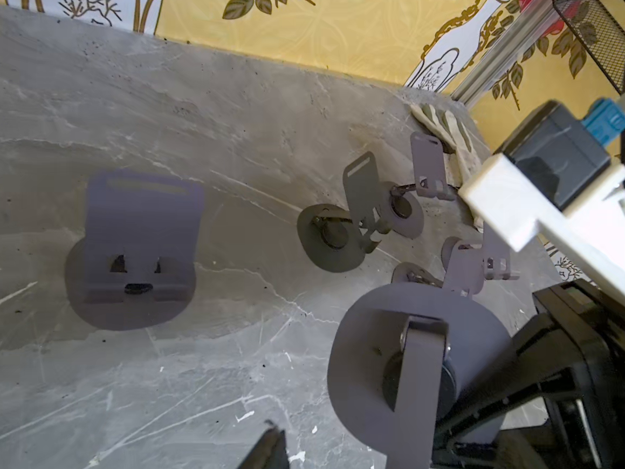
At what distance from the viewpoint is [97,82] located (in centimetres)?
39.0

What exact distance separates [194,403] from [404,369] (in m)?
0.22

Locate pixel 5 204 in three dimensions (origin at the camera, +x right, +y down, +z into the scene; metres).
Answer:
(-0.212, -0.019, 0.307)

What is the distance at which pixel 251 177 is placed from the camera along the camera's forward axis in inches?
16.17

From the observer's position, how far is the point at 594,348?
11.5 centimetres

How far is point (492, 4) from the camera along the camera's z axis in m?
0.60

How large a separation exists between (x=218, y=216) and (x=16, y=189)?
138mm

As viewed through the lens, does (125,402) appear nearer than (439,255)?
Yes

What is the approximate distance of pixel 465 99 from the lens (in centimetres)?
77.7

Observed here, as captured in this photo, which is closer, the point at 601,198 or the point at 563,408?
the point at 601,198

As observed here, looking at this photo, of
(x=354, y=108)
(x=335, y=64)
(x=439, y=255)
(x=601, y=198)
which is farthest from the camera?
(x=335, y=64)

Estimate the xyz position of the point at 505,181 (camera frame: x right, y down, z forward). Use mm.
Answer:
(58, -15, 101)

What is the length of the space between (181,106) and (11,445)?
0.975ft

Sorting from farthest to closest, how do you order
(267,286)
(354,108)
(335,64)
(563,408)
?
1. (335,64)
2. (354,108)
3. (267,286)
4. (563,408)

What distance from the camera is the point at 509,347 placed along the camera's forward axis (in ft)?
0.44

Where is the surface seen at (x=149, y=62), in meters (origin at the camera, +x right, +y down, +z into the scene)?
(-0.164, -0.168, 0.427)

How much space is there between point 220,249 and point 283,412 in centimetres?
14.6

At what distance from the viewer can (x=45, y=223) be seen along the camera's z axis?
0.31m

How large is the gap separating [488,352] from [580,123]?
0.09 m

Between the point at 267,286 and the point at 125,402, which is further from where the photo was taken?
the point at 267,286

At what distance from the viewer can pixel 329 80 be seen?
22.26 inches

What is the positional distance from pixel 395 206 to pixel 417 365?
1.249 ft

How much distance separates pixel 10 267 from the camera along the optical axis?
0.29 meters
